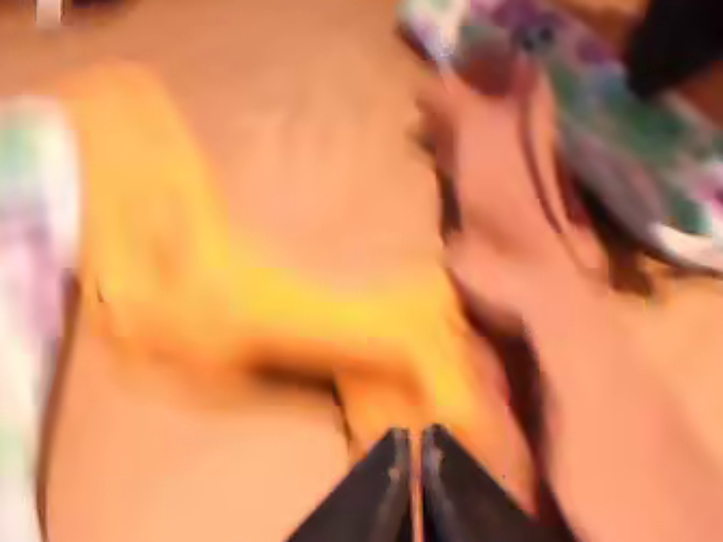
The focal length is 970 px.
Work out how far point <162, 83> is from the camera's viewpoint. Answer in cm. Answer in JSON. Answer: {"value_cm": 42.7}
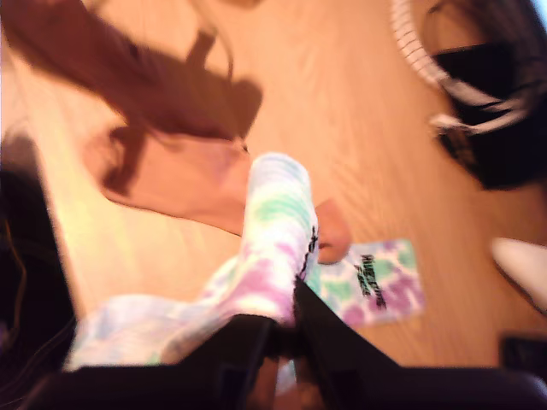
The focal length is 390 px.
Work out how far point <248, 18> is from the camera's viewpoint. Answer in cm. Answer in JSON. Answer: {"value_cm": 42.7}
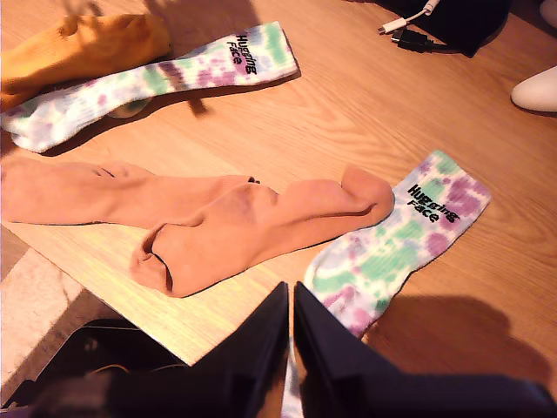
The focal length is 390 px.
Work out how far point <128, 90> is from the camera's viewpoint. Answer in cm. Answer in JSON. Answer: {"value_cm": 38.7}
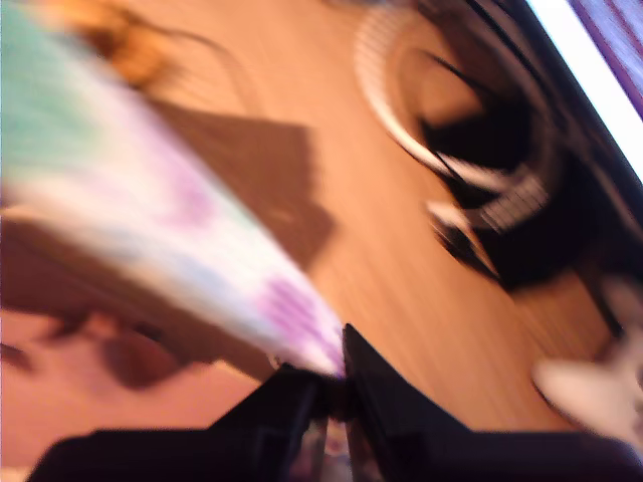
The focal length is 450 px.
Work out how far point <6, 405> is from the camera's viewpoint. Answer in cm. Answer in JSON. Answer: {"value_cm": 24.9}
